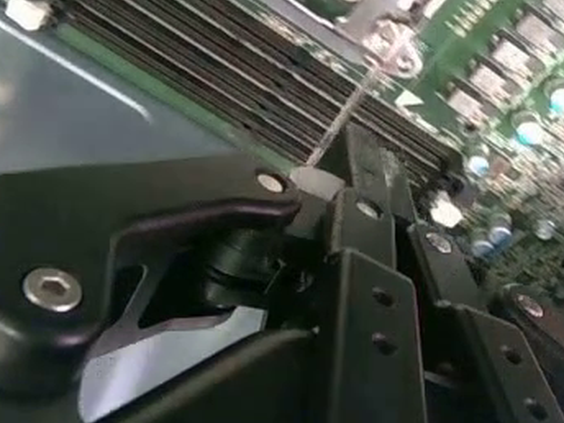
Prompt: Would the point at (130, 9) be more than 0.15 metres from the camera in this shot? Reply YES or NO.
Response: YES

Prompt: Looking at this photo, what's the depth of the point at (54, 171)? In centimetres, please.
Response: 9.2 centimetres

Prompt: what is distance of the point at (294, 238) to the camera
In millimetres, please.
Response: 115 millimetres

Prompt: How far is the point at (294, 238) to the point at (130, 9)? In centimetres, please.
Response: 12.8 centimetres

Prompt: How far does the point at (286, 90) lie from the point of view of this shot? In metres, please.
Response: 0.219 metres

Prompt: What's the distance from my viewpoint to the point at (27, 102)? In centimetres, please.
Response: 20.4 centimetres

